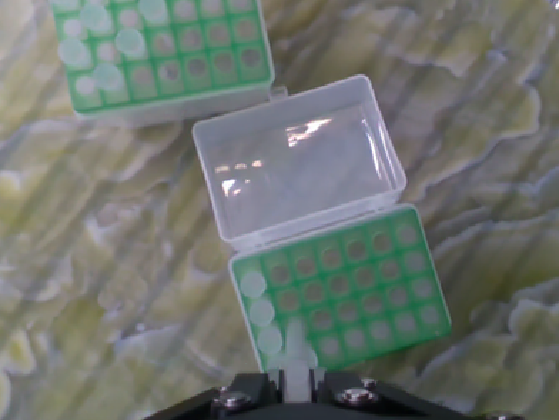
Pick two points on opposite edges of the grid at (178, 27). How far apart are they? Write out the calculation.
Physical size ≈ 12.0 cm
Opposite edges: (59, 48), (260, 13)
Size in pixels = √((260 - 59)² + (48 - 13)²) = 204 px
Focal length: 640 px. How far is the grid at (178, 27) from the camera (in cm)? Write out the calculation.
Distance from the camera = focal length × physical size / size in pixels = 640 × 12.0 / 204 = 37.6 cm
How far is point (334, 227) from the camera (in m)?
0.404
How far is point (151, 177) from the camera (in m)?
0.525
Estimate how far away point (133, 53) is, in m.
0.383
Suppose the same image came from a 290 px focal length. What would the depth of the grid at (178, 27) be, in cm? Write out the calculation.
Distance from the camera = focal length × physical size / size in pixels = 290 × 12.0 / 204 = 17.1 cm
